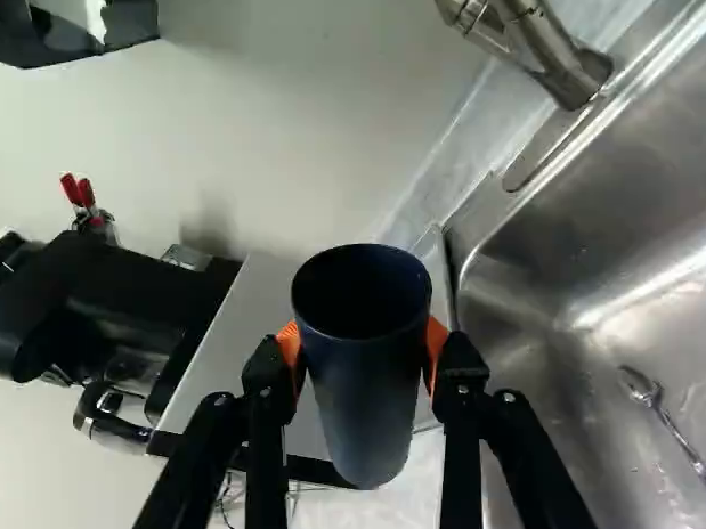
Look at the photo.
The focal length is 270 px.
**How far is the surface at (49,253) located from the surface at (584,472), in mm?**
838 mm

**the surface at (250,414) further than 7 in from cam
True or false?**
False

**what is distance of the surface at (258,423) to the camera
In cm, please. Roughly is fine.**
11 cm

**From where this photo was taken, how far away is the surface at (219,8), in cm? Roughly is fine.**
36 cm

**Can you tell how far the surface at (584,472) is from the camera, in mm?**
296 mm

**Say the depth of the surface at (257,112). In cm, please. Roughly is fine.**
45 cm

